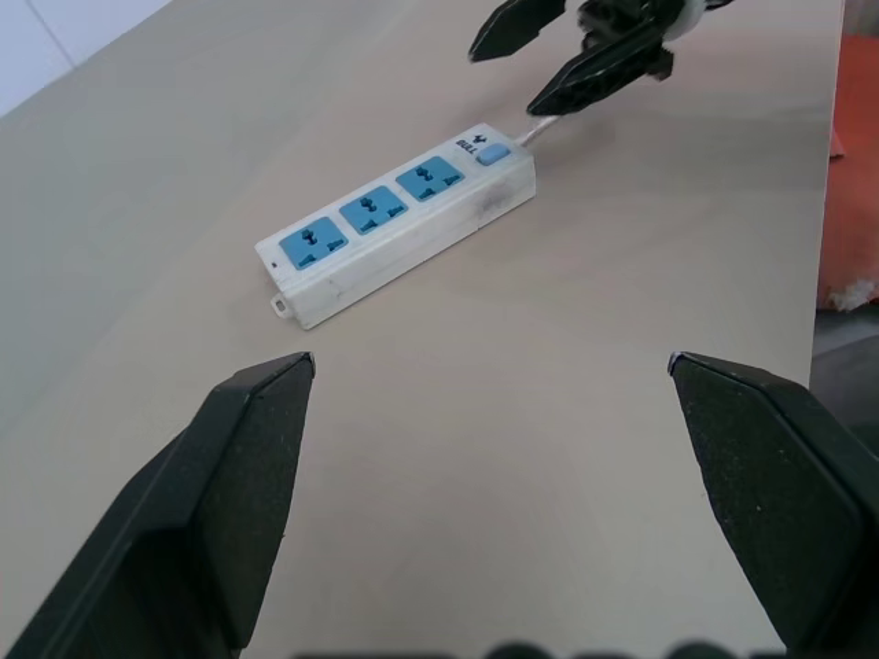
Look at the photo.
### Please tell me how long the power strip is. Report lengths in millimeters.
172 millimetres

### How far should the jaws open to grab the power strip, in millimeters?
61 millimetres

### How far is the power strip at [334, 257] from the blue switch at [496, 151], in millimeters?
123 millimetres

